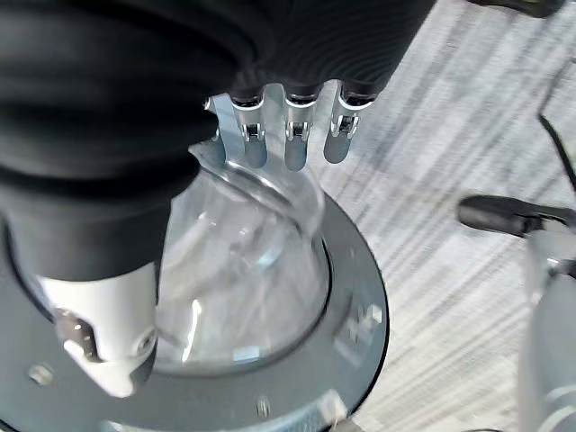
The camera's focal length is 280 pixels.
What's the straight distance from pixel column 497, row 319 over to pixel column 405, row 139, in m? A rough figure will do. 0.53 m
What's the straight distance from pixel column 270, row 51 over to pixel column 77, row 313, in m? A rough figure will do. 0.08 m
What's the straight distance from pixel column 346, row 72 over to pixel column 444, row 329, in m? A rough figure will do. 0.93 m
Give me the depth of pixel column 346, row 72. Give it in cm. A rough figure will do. 9 cm
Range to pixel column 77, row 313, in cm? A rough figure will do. 6 cm
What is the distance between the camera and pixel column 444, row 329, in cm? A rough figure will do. 82 cm
